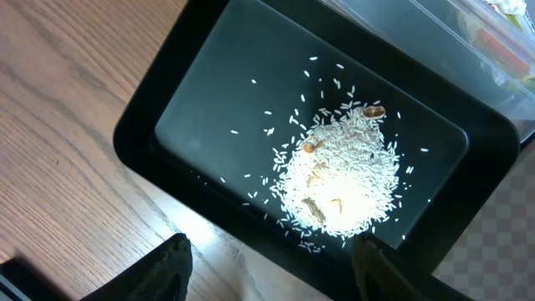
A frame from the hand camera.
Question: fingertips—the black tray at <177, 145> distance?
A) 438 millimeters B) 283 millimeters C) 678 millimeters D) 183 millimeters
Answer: D) 183 millimeters

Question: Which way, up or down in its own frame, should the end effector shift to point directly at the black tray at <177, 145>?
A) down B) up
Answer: A) down

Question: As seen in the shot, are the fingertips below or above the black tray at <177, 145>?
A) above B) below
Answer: B) below

